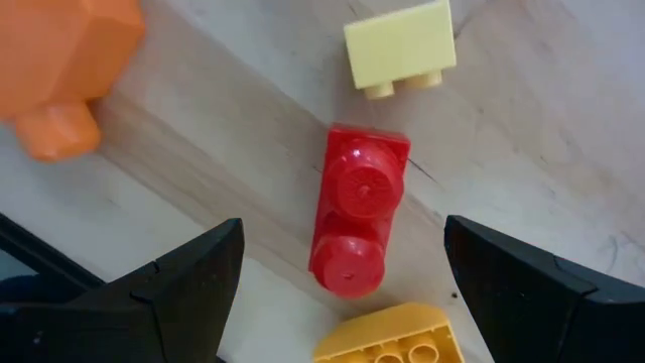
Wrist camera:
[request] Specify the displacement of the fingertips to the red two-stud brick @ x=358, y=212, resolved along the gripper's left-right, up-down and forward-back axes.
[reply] right 0.2 cm, up 0.7 cm, forward 0.5 cm
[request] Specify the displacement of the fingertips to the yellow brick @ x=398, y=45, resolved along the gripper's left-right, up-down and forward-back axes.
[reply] right 1.3 cm, up 5.9 cm, forward 1.3 cm
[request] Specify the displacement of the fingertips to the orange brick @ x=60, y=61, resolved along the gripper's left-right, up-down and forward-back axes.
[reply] left 10.1 cm, up 5.5 cm, forward 2.3 cm
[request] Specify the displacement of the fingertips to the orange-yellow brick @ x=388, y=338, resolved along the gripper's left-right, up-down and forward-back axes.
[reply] right 1.8 cm, down 5.9 cm, forward 1.4 cm
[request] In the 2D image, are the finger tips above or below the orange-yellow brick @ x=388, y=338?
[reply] above
